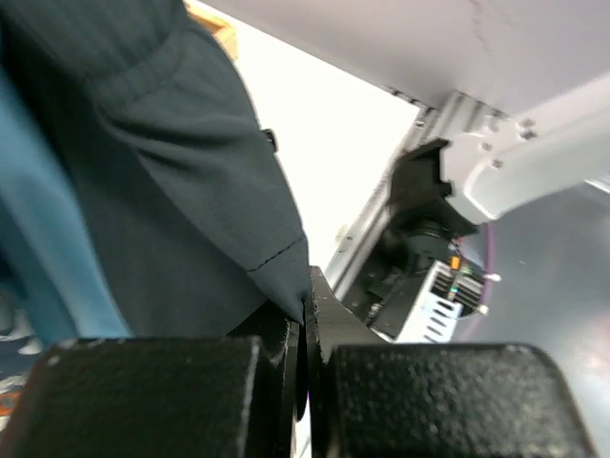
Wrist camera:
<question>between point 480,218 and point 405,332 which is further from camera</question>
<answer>It's point 405,332.</answer>
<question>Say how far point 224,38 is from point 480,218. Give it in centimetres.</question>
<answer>Just about 42.9 cm.</answer>
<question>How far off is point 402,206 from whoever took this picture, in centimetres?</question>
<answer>Maybe 31.4 cm.</answer>
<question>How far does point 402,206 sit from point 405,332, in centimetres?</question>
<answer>My estimate is 15.2 cm.</answer>
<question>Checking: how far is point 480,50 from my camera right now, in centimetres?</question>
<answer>I'd say 51.8 cm.</answer>
